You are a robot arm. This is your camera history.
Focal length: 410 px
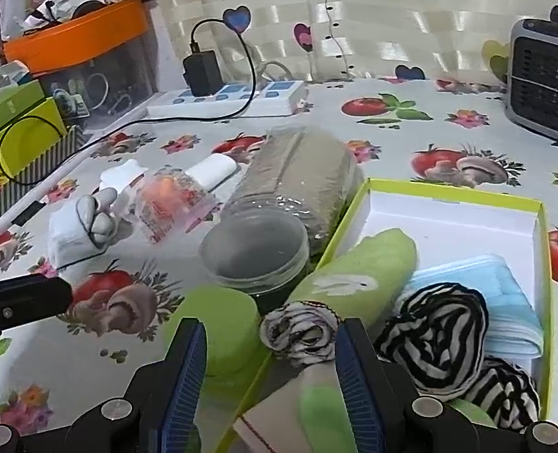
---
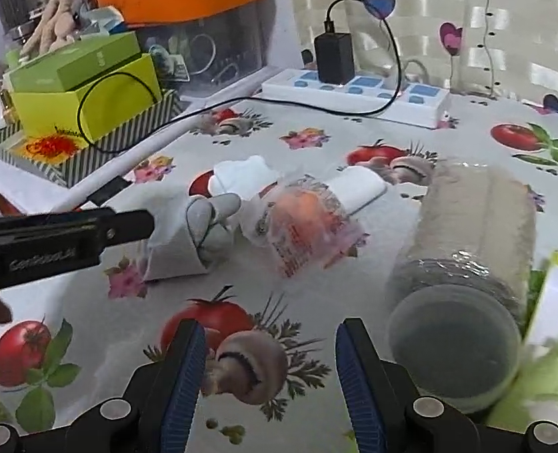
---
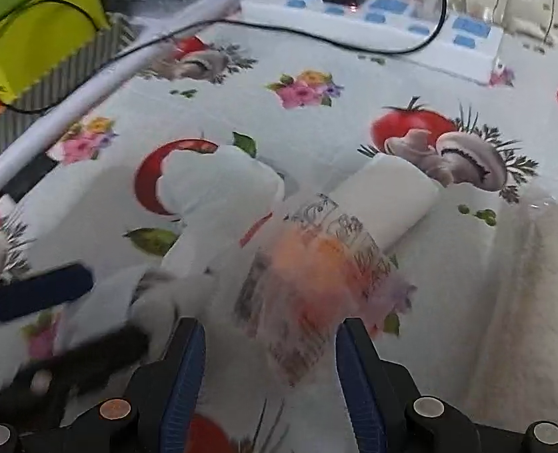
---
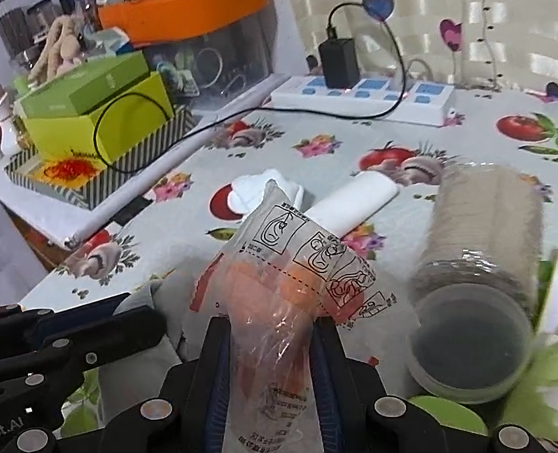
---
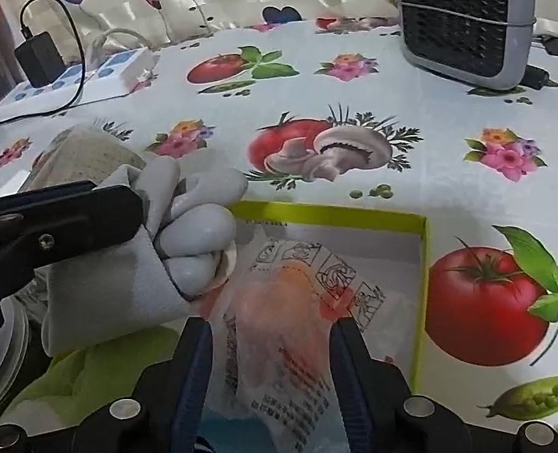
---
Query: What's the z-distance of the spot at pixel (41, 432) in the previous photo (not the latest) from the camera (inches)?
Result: Roughly 2.5 in from the viewpoint.
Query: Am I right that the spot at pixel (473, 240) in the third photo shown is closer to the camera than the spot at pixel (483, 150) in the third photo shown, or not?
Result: yes
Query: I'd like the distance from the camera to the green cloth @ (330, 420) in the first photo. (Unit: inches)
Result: Its depth is about 6.4 in.
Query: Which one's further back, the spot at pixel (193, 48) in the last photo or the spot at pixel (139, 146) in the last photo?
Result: That would be the spot at pixel (193, 48) in the last photo.
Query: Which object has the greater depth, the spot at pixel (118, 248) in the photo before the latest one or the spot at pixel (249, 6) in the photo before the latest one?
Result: The spot at pixel (249, 6) in the photo before the latest one is further.
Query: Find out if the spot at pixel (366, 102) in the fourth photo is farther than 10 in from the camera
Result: yes
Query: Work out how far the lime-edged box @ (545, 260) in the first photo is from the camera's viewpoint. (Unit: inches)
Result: Somewhere near 9.1 in.
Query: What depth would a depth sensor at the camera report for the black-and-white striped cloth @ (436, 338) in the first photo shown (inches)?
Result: Roughly 7.6 in from the viewpoint.
